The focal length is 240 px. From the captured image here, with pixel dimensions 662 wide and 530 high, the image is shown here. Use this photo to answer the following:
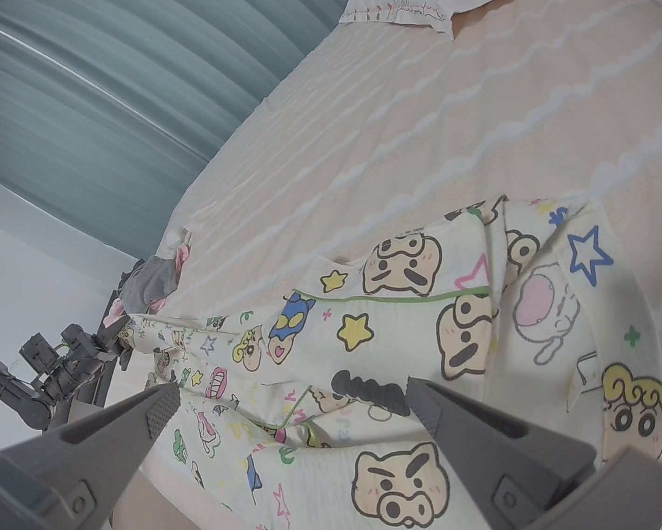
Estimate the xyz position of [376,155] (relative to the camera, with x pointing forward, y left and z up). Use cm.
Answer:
(24.3, -5.0, 11.4)

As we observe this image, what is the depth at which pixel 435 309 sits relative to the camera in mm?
114

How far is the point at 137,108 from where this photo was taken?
1.070 metres

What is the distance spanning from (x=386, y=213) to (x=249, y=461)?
0.217 meters

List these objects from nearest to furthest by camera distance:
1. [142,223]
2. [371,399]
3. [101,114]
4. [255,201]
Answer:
[371,399] < [255,201] < [101,114] < [142,223]

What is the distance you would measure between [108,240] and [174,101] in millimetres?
1773

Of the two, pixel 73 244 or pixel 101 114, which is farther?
pixel 73 244

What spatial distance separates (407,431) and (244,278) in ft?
0.867

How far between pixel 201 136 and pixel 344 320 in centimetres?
172.8

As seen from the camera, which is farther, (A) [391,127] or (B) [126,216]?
(B) [126,216]

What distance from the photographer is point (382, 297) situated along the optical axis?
13.7 cm

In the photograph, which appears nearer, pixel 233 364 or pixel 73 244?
pixel 233 364

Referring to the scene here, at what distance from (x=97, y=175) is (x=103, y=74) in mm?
867

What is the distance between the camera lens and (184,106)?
116.8 cm

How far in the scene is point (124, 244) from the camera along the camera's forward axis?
1.983m

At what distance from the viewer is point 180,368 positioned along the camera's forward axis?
318 mm

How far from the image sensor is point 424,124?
21.4 cm

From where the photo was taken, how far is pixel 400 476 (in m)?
0.088

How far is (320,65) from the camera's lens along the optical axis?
0.600m

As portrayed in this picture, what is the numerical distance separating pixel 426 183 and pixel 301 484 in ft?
0.729

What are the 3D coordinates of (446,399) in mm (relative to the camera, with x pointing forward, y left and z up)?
(71, -39, -43)

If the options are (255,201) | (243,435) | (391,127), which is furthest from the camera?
(255,201)

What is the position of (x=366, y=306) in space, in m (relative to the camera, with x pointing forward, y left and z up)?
(0.141, -0.021, -0.024)
